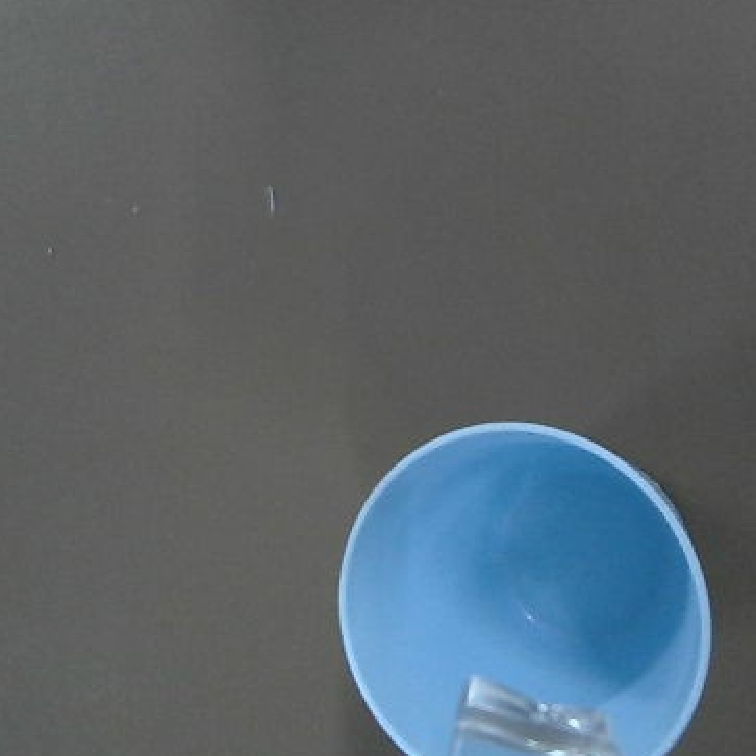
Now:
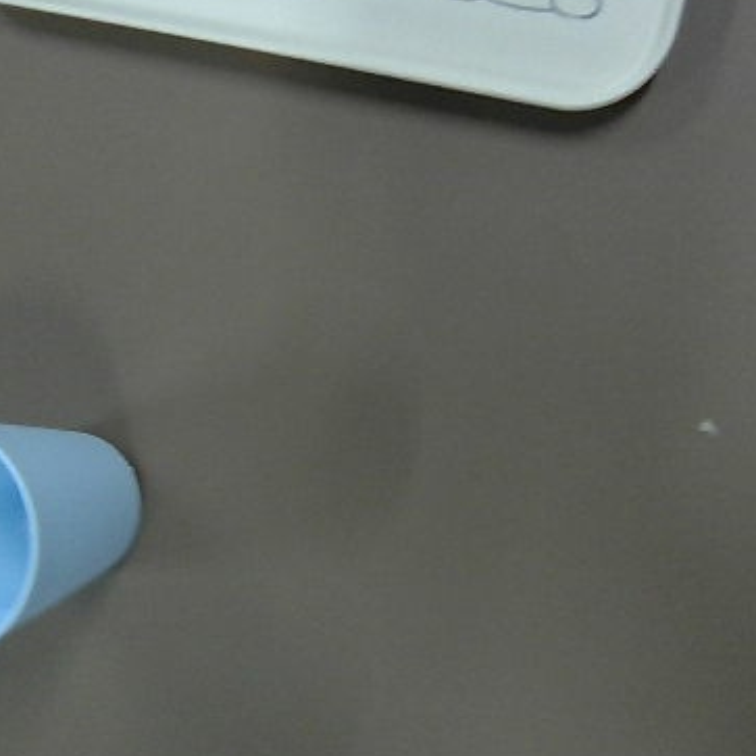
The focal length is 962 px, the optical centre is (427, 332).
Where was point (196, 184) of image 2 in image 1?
[665, 78]
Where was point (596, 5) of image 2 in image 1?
out of view
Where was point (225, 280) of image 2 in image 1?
[742, 194]
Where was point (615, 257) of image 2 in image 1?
out of view
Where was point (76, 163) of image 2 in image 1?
[480, 97]
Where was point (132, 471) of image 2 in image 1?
[664, 489]
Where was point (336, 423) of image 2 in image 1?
out of view
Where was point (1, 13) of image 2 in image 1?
out of view
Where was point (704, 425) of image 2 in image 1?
out of view
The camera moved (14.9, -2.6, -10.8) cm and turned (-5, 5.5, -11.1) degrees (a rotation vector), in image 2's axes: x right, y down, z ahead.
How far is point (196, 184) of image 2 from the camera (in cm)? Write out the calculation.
Match in image 1: (665, 78)
Lens distortion: small
Without the rotation = (665, 78) rotated by (5, -5.5, 11.1) degrees = (626, 35)
Disparity in x = 626 − 196 = 430 px
Pixels from centre = 626 − 427 = 199 px
Depth = (focal length × move right − pixels from centre × move ahead) ÷ disparity = (962 × 14.9 − 199 × (-10.8)) ÷ 430 = (14333.8 − (-2149.2)) ÷ 430 = 16483 ÷ 430 = 38.3 cm
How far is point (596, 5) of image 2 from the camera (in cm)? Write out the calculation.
Match in image 1: out of view, so can't triangulate
Depth ≈ 34.7 cm
